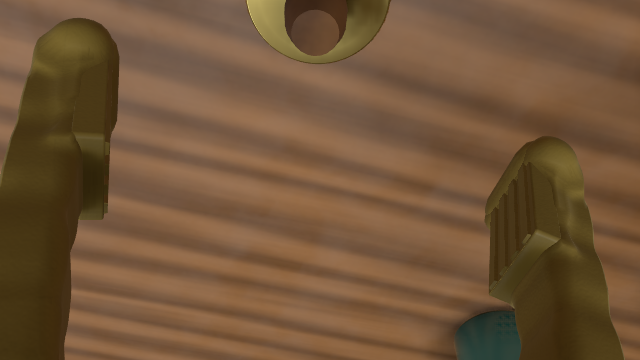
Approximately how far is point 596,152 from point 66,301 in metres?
0.390

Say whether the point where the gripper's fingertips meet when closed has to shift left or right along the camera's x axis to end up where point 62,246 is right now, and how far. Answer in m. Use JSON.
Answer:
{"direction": "left", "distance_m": 0.038}

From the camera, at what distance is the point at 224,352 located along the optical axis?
21.19 inches

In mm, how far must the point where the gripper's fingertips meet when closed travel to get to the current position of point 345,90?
221

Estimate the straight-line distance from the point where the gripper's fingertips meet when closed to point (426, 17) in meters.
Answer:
0.214

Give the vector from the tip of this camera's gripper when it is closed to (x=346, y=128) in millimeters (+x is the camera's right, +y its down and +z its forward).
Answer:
(19, -23, 234)

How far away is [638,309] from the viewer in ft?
1.613

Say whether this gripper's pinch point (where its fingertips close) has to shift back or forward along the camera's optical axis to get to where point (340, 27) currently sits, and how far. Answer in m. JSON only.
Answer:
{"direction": "forward", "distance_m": 0.059}

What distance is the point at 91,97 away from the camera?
10.0cm

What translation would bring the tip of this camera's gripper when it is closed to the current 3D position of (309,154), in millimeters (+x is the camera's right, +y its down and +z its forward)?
(-8, -5, 248)

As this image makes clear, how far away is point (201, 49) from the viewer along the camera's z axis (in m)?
0.333

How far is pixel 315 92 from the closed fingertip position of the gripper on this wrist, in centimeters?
22.1

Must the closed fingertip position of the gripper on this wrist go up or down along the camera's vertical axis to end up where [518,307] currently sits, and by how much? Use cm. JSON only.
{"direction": "down", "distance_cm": 4.1}

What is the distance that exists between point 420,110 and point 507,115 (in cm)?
6.1

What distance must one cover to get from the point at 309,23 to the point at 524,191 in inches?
4.18

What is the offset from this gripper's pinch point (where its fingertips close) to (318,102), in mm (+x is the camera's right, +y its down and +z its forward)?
(-1, -40, 221)

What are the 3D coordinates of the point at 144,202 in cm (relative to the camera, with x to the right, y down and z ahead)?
(-14.0, 1.8, 41.3)

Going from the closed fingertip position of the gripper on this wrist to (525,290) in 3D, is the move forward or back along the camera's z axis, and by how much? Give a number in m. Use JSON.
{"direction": "back", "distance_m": 0.025}

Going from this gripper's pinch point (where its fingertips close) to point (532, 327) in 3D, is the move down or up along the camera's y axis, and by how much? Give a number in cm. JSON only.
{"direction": "down", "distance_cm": 4.3}

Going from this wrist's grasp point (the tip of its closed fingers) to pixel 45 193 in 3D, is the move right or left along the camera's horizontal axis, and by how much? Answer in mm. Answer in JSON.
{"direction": "left", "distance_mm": 43}
